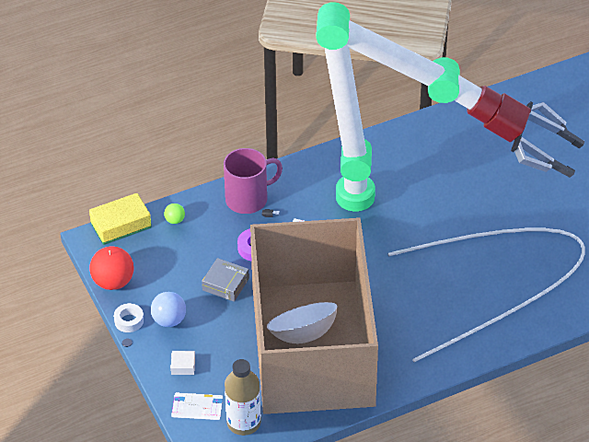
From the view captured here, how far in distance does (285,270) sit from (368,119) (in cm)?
148.3

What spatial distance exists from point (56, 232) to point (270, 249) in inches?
52.03

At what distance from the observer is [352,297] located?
347.5 cm

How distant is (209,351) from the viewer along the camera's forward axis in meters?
3.394

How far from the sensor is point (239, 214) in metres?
3.627

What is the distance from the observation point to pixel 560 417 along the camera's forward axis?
422.2 centimetres

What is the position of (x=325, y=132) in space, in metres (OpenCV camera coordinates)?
(0.080, -0.231, 4.857)

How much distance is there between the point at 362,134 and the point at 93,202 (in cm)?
134.3

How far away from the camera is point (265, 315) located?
3.448 m

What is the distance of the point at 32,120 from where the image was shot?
4.896m

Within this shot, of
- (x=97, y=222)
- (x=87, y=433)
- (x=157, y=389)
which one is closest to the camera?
(x=157, y=389)

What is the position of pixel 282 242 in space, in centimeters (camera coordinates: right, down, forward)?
(-2.3, 4.0, 340.8)

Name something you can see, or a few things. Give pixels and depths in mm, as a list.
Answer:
- box (225, 279): 3475 mm
- ball (168, 308): 3388 mm

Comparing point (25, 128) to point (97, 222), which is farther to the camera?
point (25, 128)

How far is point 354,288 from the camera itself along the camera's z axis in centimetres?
349.0

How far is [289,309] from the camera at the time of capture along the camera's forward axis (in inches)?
136.07

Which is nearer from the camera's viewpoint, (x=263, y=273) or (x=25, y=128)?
(x=263, y=273)

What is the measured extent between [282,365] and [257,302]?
0.125 meters
